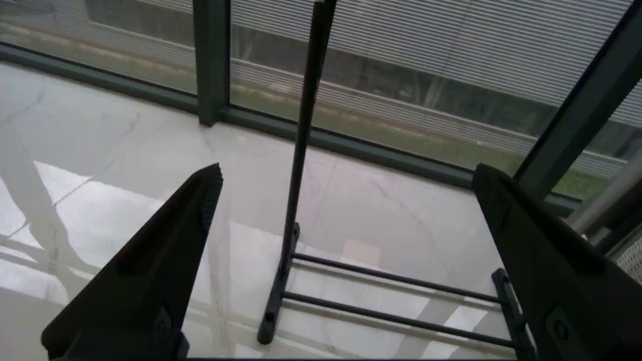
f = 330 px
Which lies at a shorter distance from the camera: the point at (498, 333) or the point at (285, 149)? The point at (498, 333)
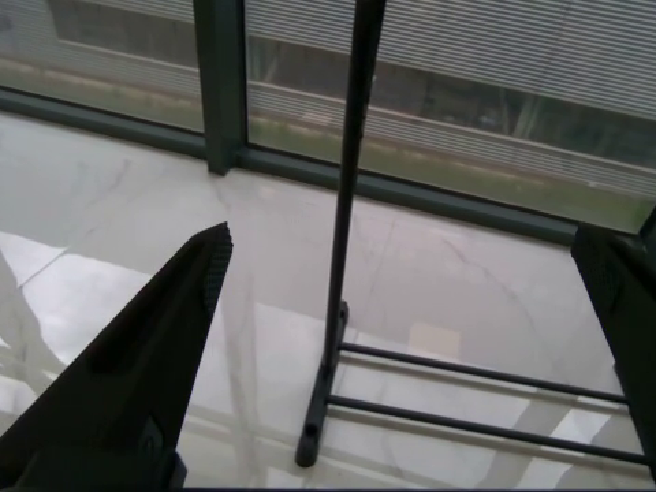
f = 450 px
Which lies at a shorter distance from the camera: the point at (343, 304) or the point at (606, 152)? The point at (343, 304)
